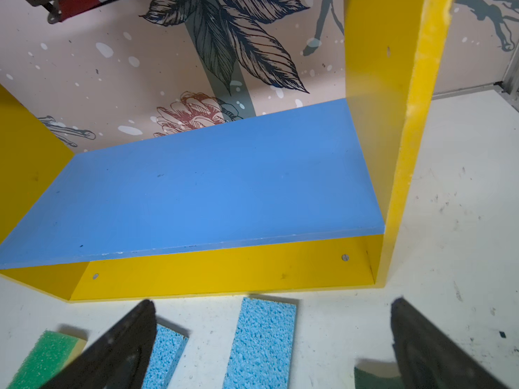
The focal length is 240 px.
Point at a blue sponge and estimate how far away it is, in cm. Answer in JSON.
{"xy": [259, 361], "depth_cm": 27.5}
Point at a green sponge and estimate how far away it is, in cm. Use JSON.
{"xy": [55, 350], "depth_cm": 33.7}
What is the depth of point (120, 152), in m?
0.402
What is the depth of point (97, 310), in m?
0.383
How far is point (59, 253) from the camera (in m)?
0.283
